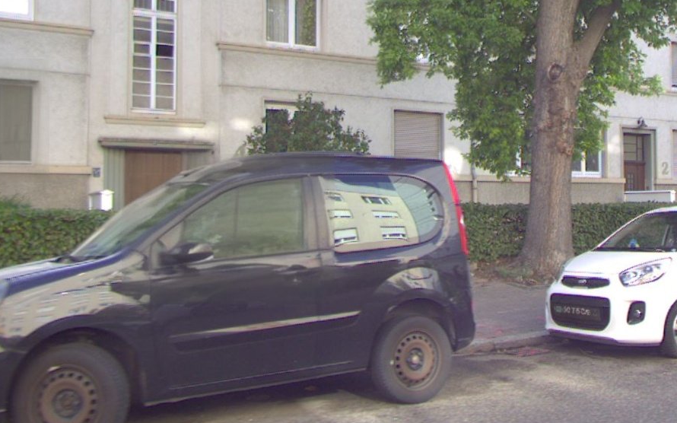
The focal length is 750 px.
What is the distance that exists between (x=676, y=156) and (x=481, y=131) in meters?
14.4

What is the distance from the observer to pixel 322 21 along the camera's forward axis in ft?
64.2

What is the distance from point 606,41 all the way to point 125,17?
1102cm

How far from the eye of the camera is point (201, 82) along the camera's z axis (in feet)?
60.6

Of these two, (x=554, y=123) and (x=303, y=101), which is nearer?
(x=554, y=123)

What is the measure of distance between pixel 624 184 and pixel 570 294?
19371mm

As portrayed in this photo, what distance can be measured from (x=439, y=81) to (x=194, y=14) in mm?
7010

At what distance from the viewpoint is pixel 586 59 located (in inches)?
548

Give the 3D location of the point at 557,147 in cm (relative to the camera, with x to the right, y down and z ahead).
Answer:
(366, -101, 1215)

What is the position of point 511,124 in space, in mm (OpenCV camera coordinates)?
(3322, -1604, 14037)

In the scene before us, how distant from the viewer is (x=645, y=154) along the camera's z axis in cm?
2483

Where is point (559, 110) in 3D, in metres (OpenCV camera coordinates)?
(3.65, -1.59, 11.99)

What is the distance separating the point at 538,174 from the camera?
40.3 feet

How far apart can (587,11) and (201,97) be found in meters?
9.44

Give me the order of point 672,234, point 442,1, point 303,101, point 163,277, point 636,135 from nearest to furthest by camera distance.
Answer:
point 163,277 < point 672,234 < point 442,1 < point 303,101 < point 636,135

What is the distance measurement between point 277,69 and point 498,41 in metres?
6.78

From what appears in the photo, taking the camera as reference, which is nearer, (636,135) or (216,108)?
(216,108)

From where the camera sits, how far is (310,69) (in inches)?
765

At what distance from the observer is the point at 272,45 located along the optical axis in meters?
19.0

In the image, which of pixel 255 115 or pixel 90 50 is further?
pixel 255 115

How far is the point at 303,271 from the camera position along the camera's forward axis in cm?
523

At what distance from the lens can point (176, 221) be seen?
483 centimetres

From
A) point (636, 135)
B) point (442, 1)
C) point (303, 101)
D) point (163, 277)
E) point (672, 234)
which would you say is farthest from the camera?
point (636, 135)
